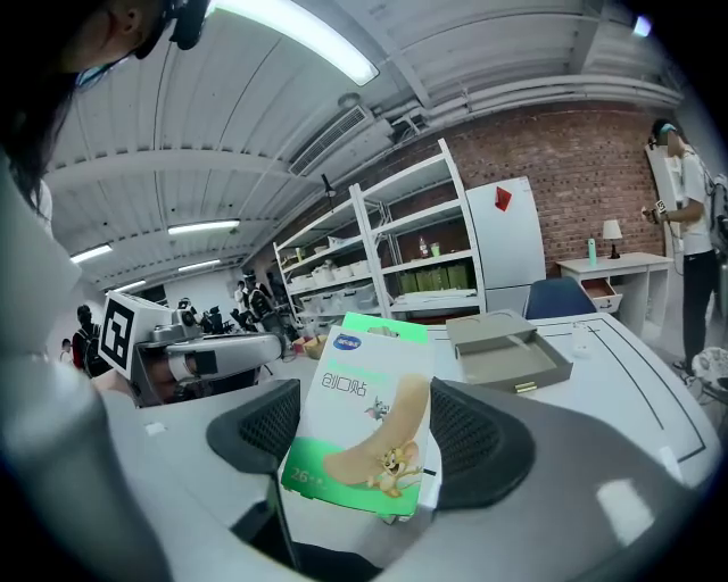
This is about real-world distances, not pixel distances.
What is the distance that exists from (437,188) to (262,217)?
12.237 ft

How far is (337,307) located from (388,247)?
3.612ft

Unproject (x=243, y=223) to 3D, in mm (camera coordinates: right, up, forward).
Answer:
(-2729, 1679, 3287)

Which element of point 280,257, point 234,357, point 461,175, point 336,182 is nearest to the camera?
point 234,357

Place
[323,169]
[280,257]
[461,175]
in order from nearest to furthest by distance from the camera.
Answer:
[461,175] < [323,169] < [280,257]

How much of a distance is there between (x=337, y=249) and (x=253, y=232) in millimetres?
3633

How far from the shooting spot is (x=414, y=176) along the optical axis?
4.739 ft

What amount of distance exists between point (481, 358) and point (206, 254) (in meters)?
6.34

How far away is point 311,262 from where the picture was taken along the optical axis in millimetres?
2615

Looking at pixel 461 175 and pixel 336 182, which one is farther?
pixel 336 182

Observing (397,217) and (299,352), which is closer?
(397,217)

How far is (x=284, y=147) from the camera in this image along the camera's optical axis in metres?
1.49

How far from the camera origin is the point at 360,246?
7.801ft

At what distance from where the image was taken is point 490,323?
0.47 metres

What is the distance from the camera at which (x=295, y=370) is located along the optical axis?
7.515 ft

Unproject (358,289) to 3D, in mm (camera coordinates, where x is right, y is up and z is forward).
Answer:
(-55, 84, 1926)

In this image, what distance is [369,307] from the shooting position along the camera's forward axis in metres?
2.05

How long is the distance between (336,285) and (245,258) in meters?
4.96

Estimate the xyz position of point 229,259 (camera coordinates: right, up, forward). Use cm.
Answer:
(-465.7, 128.8, 500.7)

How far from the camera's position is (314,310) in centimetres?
261.4

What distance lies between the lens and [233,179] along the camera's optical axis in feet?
6.13

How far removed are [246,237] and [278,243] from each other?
1277mm

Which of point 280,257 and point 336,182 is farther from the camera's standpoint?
point 280,257
